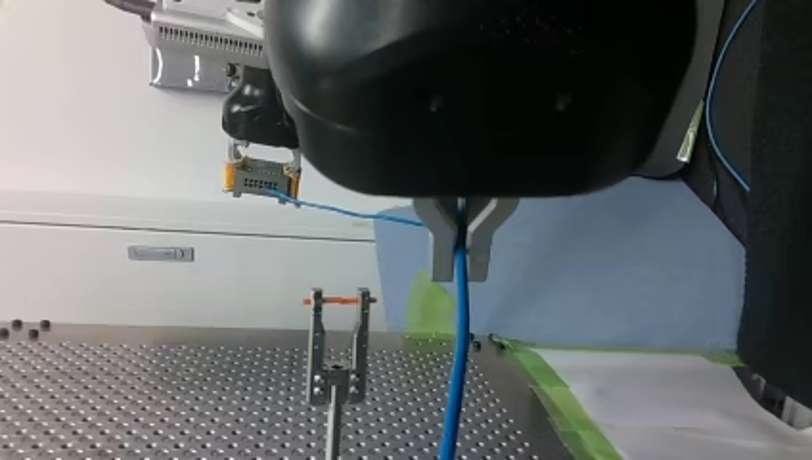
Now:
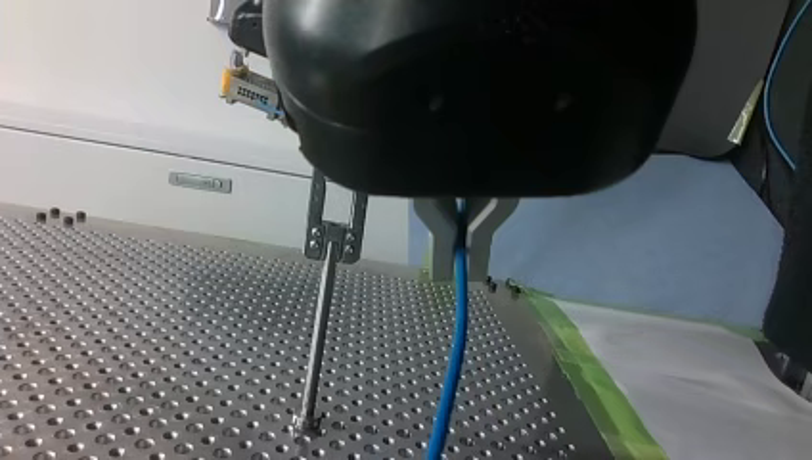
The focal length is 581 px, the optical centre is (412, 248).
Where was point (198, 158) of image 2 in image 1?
[157, 230]
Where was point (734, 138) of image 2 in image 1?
[683, 157]
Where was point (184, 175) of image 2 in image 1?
[144, 248]
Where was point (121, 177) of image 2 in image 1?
[78, 258]
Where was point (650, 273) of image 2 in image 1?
[622, 302]
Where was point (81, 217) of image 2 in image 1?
[46, 326]
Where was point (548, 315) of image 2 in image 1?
[536, 371]
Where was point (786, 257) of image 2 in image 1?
[751, 282]
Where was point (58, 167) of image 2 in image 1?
[10, 256]
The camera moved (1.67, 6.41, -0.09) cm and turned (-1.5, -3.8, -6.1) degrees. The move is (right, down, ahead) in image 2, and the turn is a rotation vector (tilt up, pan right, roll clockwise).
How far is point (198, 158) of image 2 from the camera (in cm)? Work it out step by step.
Same point in image 1: (157, 230)
Lens distortion: small
Corrected for the turn = (157, 230) rotated by (1.5, 3.8, 6.1) degrees = (205, 191)
Shift in y = 191 - 158 = 33 px
Pixels from centre = 191 - 248 = -57 px
Depth = (focal length * move down - pixels from centre * move ahead) / shift = (581 * 6.41 - (-57) * (-0.09)) / 33 = (3724.21 - 5.13) / 33 = 3719.08 / 33 = 112.7 cm
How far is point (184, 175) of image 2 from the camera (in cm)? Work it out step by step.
Same point in image 1: (144, 248)
Lens distortion: small
Corrected for the turn = (144, 248) rotated by (1.5, 3.8, 6.1) degrees = (191, 207)
Shift in y = 207 - 175 = 32 px
Pixels from centre = 207 - 248 = -41 px
Depth = (focal length * move down - pixels from centre * move ahead) / shift = (581 * 6.41 - (-41) * (-0.09)) / 32 = (3724.21 - 3.69) / 32 = 3720.52 / 32 = 116.3 cm
